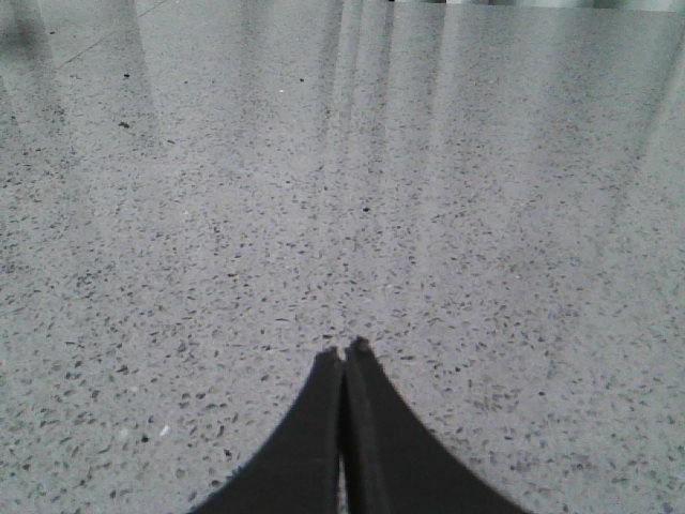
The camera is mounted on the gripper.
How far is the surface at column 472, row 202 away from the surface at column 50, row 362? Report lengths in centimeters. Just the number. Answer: 18.6
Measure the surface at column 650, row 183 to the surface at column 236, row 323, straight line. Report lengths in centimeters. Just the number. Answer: 22.0
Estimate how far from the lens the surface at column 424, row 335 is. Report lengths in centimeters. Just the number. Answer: 18.3
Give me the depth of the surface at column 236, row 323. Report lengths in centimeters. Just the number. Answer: 18.6
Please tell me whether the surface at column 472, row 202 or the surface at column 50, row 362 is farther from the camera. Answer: surface at column 472, row 202
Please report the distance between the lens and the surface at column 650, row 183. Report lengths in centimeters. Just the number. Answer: 27.0
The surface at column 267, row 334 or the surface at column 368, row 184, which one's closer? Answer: surface at column 267, row 334
